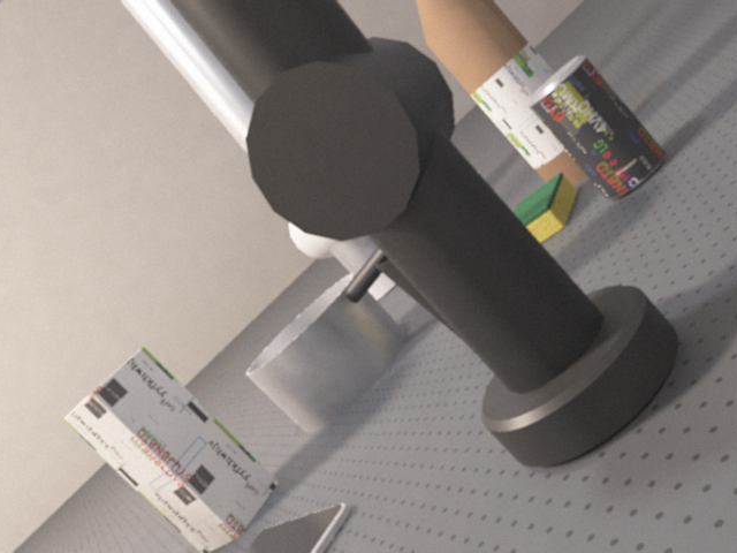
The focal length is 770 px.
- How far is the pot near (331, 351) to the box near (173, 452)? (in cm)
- 18.9 cm
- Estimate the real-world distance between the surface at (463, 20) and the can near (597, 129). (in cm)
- 24.9 cm
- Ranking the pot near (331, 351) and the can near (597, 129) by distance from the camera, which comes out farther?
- The pot
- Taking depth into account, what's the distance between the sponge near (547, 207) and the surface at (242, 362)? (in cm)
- 154.1 cm
